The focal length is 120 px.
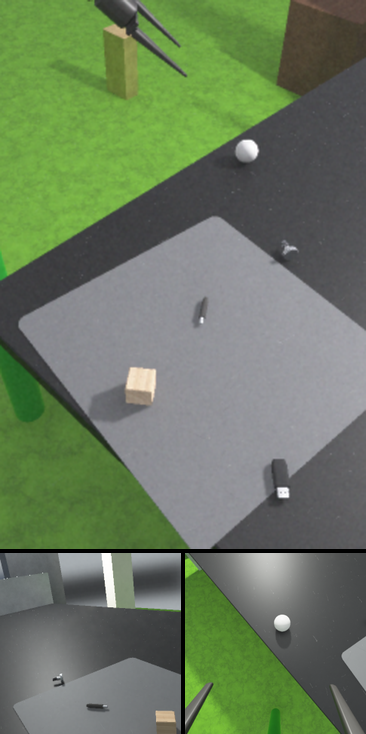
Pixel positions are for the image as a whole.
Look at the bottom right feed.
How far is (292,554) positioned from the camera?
37.0 cm

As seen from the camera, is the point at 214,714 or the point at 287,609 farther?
the point at 214,714

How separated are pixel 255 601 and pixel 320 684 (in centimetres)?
29.1

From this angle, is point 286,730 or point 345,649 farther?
point 286,730

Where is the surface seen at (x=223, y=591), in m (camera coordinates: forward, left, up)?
(0.351, 0.149, 0.152)

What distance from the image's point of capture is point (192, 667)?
122.7cm

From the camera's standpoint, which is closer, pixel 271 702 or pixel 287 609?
pixel 287 609

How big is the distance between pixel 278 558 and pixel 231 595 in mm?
187

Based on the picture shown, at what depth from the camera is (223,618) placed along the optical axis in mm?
1316

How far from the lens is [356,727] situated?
0.252 ft

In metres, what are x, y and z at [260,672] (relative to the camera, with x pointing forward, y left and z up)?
(1.198, 0.148, -0.294)

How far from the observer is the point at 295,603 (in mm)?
339

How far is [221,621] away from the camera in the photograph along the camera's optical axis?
131.1 centimetres

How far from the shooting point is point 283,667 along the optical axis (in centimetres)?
119.9

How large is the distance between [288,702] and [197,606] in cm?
142.1

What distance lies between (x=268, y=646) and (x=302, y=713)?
1.08m

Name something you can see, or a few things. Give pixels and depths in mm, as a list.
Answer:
- ball (282, 622): 285 mm

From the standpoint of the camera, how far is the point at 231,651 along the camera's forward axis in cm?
124.6
